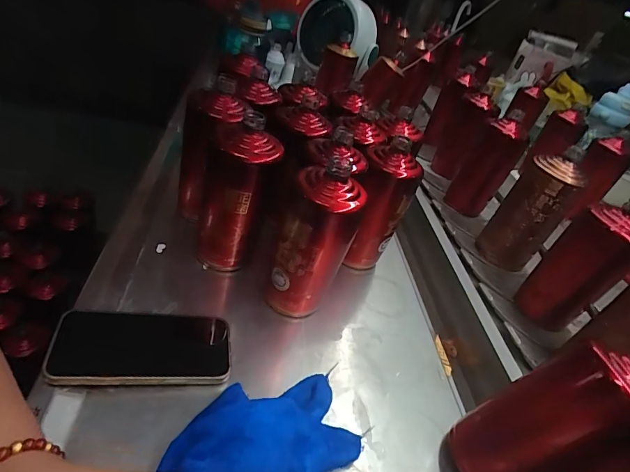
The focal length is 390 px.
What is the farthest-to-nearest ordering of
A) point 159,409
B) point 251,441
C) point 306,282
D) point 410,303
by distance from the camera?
point 410,303 → point 306,282 → point 159,409 → point 251,441

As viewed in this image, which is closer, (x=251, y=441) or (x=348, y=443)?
(x=251, y=441)

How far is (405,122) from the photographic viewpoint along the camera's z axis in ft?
1.938

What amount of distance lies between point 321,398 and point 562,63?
1291 mm

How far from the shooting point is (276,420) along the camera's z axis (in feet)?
1.078

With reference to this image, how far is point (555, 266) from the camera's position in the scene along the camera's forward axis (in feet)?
1.708

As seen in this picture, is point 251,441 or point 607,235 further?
point 607,235

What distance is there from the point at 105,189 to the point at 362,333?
5.389 feet

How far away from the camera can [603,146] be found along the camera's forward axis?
0.723 meters

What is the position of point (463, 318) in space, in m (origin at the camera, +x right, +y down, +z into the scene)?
(0.210, 0.117, 0.559)

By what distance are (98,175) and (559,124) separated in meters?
1.710

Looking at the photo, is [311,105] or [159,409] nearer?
[159,409]

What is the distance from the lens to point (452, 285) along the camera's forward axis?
0.580 metres

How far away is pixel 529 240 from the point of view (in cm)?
59.1

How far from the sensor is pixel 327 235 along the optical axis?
39.5cm

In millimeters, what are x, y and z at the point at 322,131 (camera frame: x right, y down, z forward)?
(10, -137, 516)

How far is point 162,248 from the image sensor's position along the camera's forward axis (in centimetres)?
50.2

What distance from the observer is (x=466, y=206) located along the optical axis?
74.5cm

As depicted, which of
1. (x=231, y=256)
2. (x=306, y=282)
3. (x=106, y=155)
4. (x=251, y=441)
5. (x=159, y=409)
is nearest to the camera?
(x=251, y=441)

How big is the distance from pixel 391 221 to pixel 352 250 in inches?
2.66

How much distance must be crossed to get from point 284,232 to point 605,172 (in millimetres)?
657

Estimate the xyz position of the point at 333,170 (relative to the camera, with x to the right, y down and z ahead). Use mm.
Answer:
(19, -68, 410)

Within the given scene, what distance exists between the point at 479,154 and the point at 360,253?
0.358 metres
